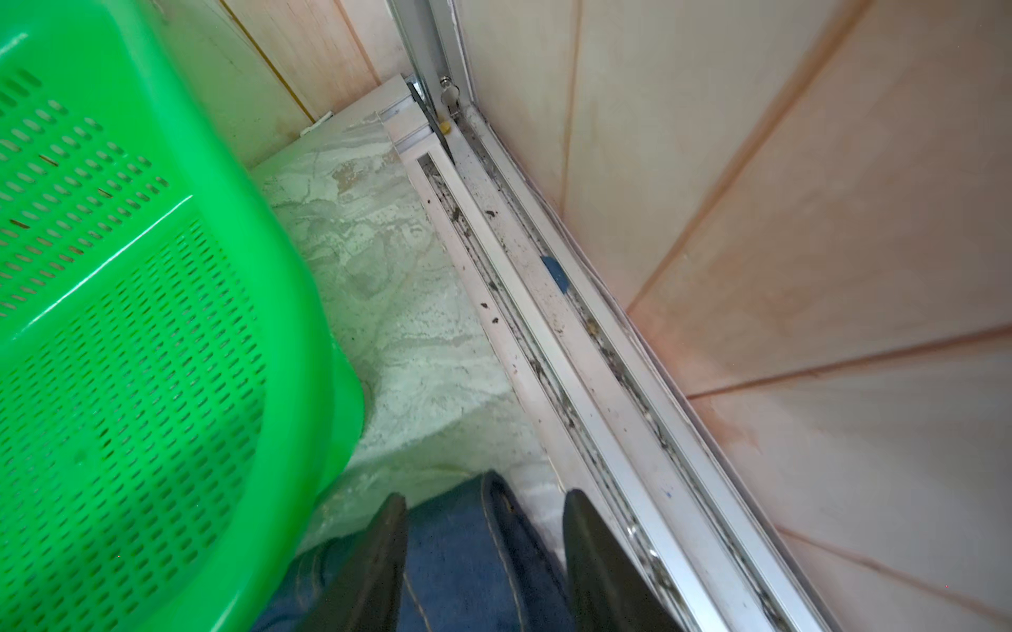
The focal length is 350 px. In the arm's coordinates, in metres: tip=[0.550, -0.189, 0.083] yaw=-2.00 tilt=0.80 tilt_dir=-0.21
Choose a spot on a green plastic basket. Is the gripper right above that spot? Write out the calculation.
Green plastic basket: at (181, 393)
Going straight down, the gripper lands at: (509, 481)
Offset right in the image ≈ -0.180 m
Offset up in the image ≈ 0.038 m
Image right, in the arm's axes = (cos(yaw), sin(yaw)) = (cos(-2.00), sin(-2.00)) = (-0.416, -0.909)
Image up, in the arm's axes = (-sin(yaw), cos(yaw)) = (0.909, -0.416)
Move = offset right * image right + offset up * image up = -0.180 * (-0.416, -0.909) + 0.038 * (0.909, -0.416) = (0.109, 0.148) m
New position = tip + move = (0.550, -0.189) + (0.109, 0.148) = (0.659, -0.041) m
Length of the move = sqrt(0.109^2 + 0.148^2) = 0.184 m
Lined up (within 0.02 m)? 0.184 >= 0.02, so no
